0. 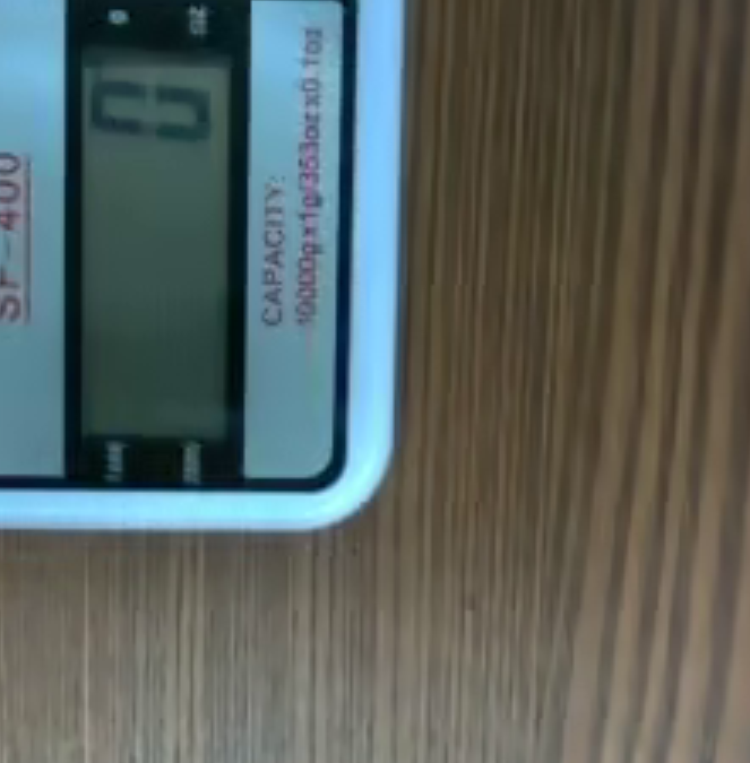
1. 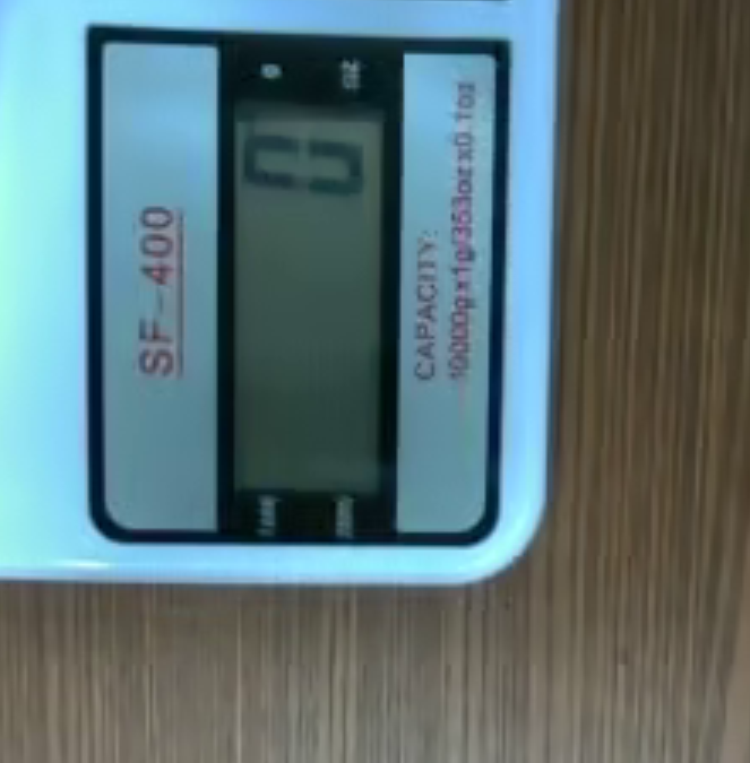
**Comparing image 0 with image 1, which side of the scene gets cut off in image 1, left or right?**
Right

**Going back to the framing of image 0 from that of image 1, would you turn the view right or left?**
Right

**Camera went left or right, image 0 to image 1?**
Left

